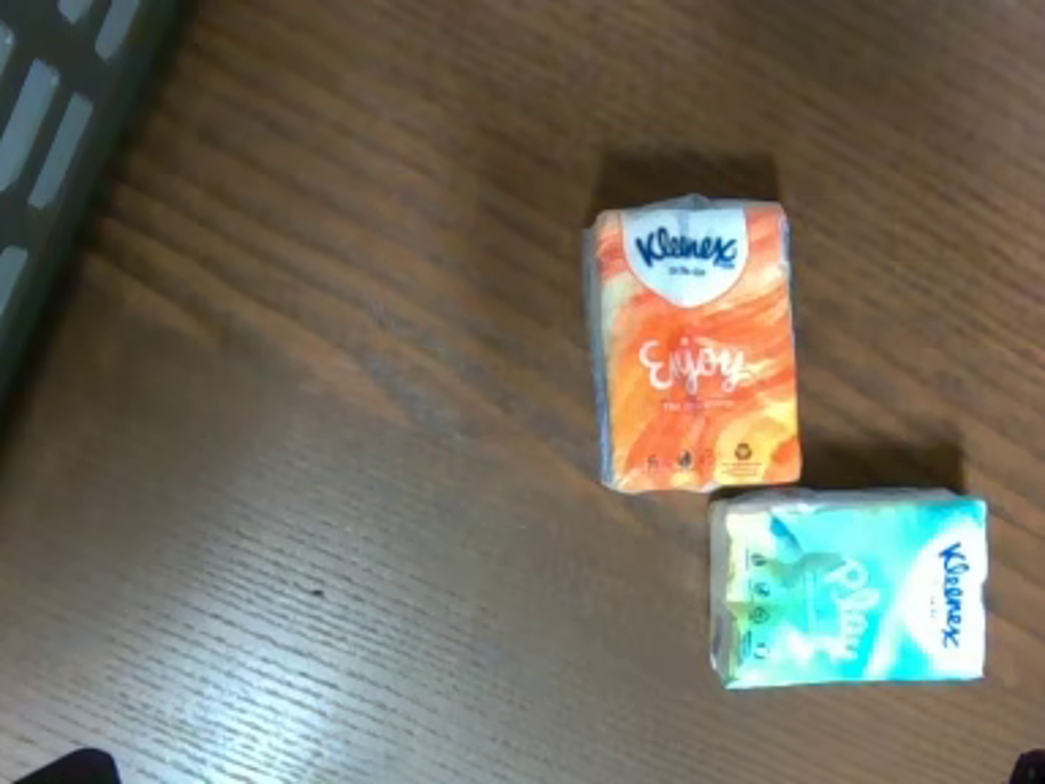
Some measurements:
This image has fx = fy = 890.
Rotating the picture 90 degrees counterclockwise, which would sit farther right, the orange Kleenex pack or the pale green packet located at (847,570)? the pale green packet
Pick the item nearer the photo's left edge: the pale green packet located at (847,570) or the orange Kleenex pack? the orange Kleenex pack
If each object's y is its pixel distance from the top edge of the image, which is nearer zero, the orange Kleenex pack or the pale green packet located at (847,570)? the orange Kleenex pack
Swinging the camera right or left: which one points it more away from the orange Kleenex pack? left
